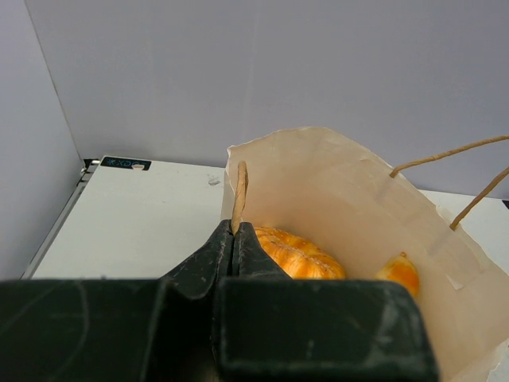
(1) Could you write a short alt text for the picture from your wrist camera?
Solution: A dark gripper reaches towards an open paper bag with bread-like items inside, on a white table.
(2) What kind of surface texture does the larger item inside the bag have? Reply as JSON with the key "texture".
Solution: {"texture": "ridged"}
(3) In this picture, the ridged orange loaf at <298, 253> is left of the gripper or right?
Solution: right
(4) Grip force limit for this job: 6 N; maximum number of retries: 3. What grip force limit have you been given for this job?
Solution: My grip force limit for this job is 6 N.
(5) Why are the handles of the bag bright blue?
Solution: The bag's handles aren't blue; they are tan.
